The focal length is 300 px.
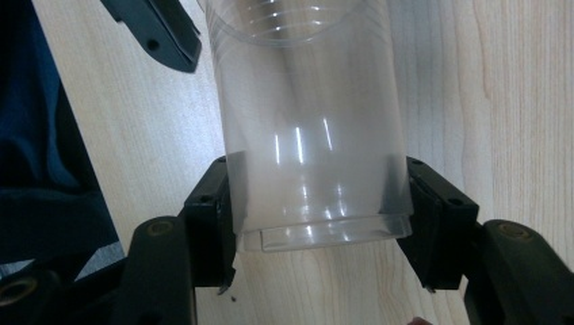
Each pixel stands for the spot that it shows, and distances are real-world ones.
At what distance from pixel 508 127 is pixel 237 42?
0.19 m

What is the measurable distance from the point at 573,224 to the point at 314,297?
0.18 meters

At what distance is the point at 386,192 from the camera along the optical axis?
76mm

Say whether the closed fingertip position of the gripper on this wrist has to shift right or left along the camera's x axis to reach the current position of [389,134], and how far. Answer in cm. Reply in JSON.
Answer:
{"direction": "right", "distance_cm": 1.9}

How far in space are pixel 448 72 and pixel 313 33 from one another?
142 millimetres

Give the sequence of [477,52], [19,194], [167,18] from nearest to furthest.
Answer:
[167,18], [477,52], [19,194]

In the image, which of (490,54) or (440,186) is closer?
(440,186)

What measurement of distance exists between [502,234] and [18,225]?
0.39 m

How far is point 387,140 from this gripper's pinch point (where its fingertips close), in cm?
4.1

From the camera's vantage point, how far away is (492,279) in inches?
2.32

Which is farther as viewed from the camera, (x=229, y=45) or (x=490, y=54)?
(x=490, y=54)

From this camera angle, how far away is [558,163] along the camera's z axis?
0.627 ft

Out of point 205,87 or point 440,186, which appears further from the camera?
point 205,87

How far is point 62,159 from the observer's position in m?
0.26

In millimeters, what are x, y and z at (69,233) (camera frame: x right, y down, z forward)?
(-244, 81, 329)

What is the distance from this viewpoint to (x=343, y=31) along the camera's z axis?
2.90 inches

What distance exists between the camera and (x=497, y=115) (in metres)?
0.18

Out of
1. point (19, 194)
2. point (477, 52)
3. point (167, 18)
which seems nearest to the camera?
point (167, 18)

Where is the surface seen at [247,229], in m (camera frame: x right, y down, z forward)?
(-0.010, 0.017, 0.076)

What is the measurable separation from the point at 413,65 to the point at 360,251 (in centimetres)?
12.6

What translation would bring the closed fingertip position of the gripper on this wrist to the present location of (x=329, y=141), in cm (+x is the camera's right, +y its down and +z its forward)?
(0.2, -1.2, -3.9)

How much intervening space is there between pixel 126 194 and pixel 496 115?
245mm

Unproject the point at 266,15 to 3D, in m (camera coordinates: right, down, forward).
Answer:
(-0.005, -0.037, 0.073)

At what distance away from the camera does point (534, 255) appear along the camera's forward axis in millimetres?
58

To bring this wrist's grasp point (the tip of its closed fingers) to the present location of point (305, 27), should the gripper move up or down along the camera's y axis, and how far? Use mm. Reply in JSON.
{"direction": "up", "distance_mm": 40}

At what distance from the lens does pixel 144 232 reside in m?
0.06

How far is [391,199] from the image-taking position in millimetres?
77
